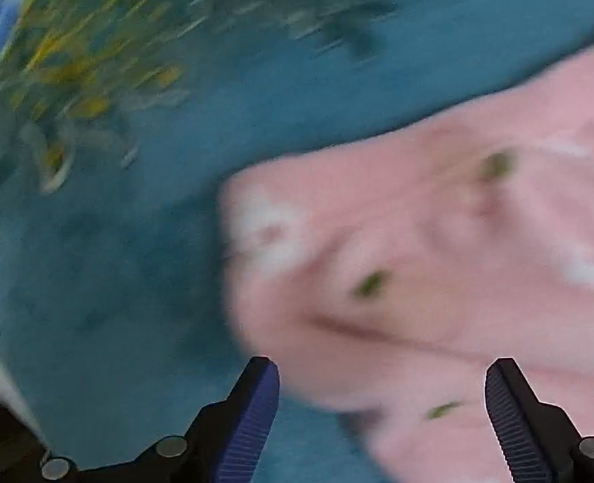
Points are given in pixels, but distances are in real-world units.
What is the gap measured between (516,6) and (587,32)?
0.180 feet

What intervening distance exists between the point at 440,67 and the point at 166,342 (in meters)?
0.184

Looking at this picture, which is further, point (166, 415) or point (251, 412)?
point (166, 415)

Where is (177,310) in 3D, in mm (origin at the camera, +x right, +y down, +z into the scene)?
(-53, 30, 177)

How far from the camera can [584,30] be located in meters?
0.192

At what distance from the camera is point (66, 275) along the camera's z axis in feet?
0.590

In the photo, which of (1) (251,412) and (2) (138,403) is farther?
(2) (138,403)

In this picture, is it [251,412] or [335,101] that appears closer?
[251,412]

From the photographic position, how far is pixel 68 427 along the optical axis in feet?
0.589

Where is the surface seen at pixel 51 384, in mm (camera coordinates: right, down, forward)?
(-130, 71, 181)

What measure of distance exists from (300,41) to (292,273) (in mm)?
108

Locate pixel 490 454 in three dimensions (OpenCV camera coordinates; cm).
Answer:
(8.8, 10.3, 16.5)

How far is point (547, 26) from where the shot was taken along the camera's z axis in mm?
191

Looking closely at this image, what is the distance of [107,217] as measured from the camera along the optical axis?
0.585 ft

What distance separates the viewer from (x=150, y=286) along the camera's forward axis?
176 mm

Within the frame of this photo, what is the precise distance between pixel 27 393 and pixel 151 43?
0.192 m

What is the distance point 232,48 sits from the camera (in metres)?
0.183

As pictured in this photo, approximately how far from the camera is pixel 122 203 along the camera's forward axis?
0.583 ft

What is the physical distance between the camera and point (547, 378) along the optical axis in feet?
0.545

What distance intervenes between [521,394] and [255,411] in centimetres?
6.3

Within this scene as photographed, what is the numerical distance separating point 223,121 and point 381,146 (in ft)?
0.232
